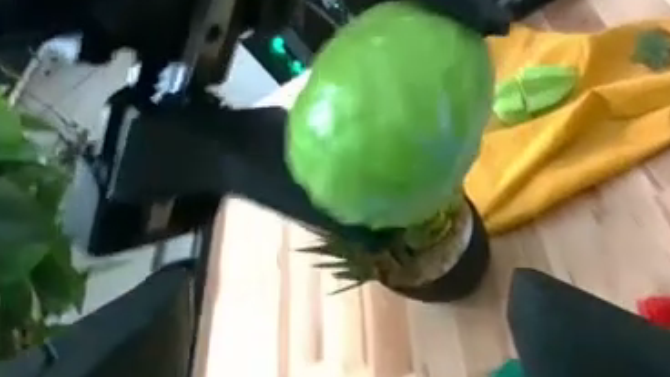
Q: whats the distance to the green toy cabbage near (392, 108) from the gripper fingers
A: Approximately 3.6 centimetres
